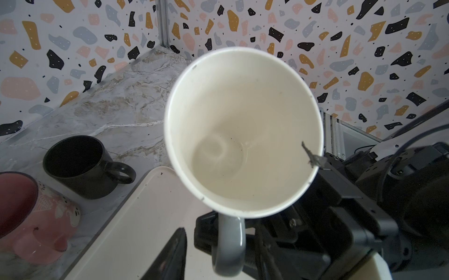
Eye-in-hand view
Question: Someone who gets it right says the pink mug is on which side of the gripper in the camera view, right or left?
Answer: Left

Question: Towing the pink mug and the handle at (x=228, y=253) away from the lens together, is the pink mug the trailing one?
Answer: No

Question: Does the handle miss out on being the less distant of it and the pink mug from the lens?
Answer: No

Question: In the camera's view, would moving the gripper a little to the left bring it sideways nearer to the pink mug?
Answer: Yes

